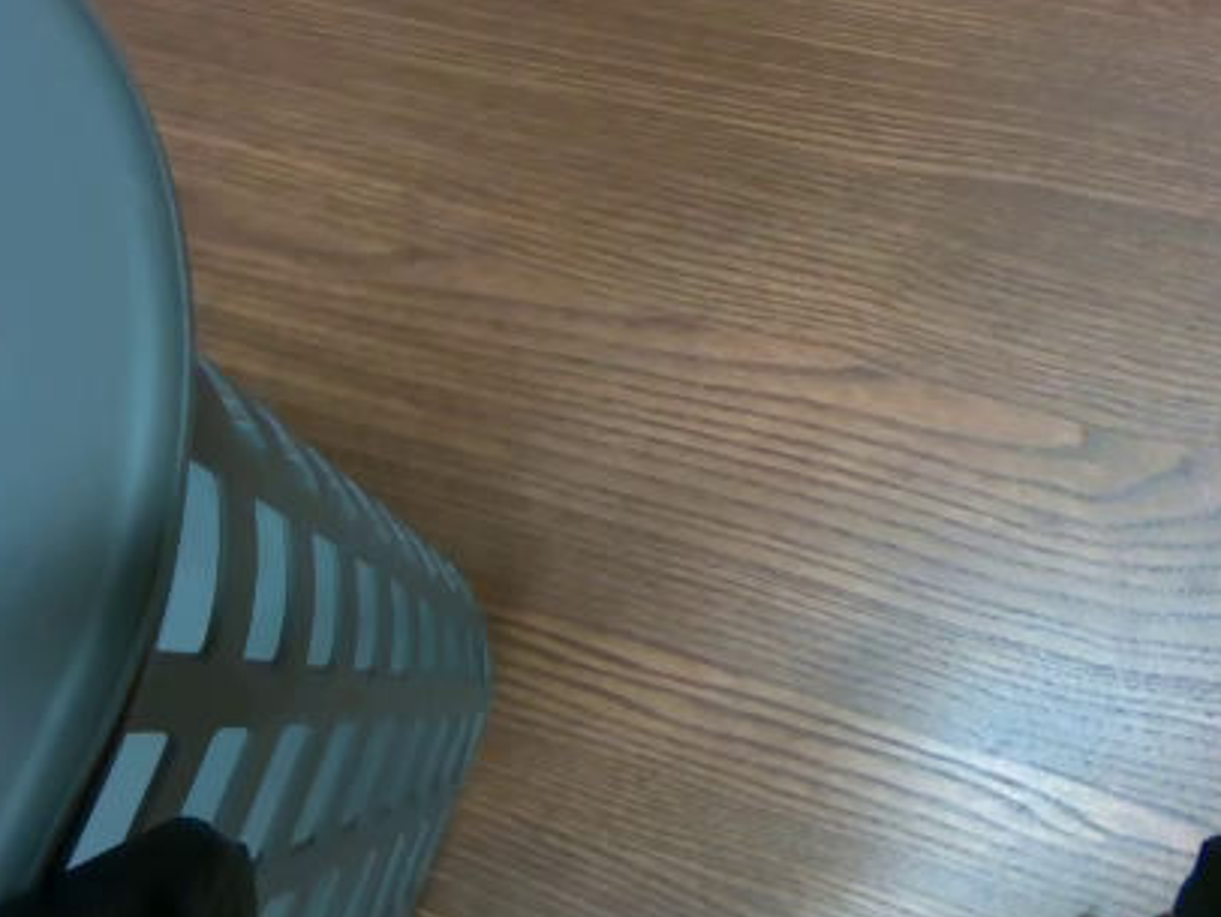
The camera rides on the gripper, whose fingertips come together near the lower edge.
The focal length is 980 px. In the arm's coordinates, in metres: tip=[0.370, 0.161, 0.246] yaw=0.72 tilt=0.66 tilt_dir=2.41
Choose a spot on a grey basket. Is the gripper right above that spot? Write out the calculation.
Grey basket: at (64, 560)
Where the gripper would land: (767, 773)
Offset right in the image ≈ -0.052 m
Offset up in the image ≈ 0.028 m
Image right, in the arm's axes = (cos(yaw), sin(yaw)) = (cos(0.72), sin(0.72)) = (0.752, 0.659)
Image up, in the arm's axes = (-sin(yaw), cos(yaw)) = (-0.659, 0.752)
Move = offset right × image right + offset up × image up = -0.052 × (0.752, 0.659) + 0.028 × (-0.659, 0.752) = (-0.058, -0.013) m
New position = tip + move = (0.370, 0.161) + (-0.058, -0.013) = (0.312, 0.148) m
Length of the move = √((-0.058)² + (-0.013)²) = 0.059 m
Lined up (within 0.02 m)? 0.059 ≥ 0.02, so no
